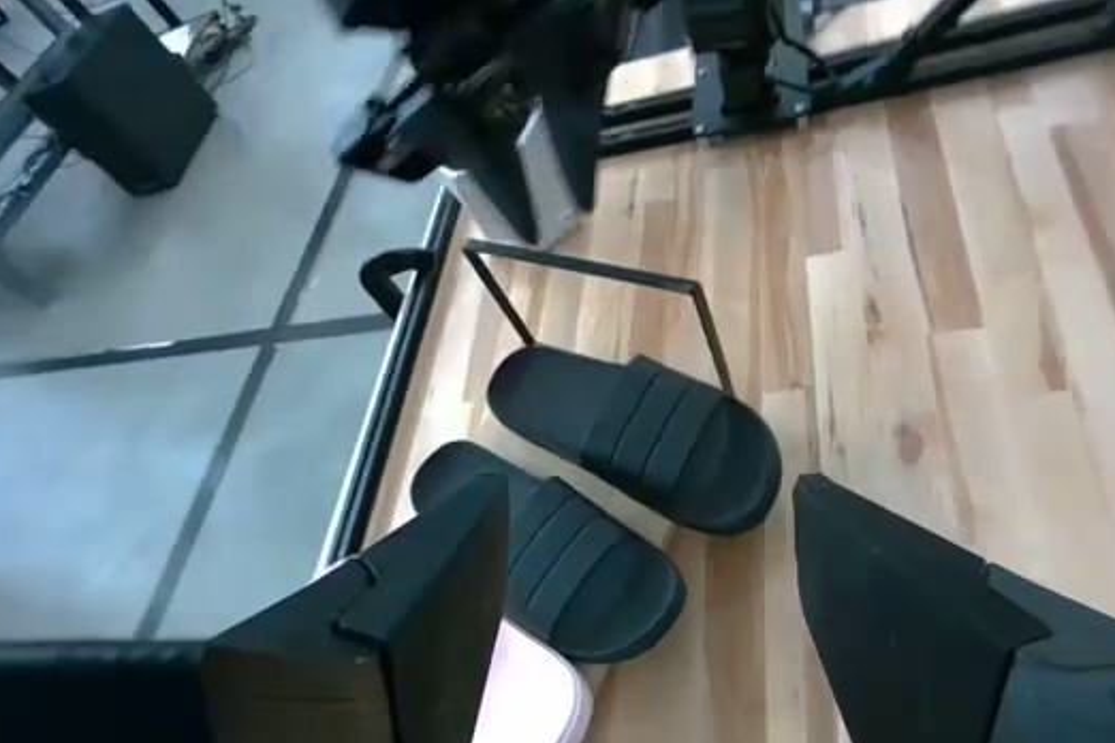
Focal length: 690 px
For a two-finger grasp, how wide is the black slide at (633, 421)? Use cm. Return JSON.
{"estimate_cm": 9.3}
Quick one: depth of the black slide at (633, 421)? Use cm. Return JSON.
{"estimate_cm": 48.9}
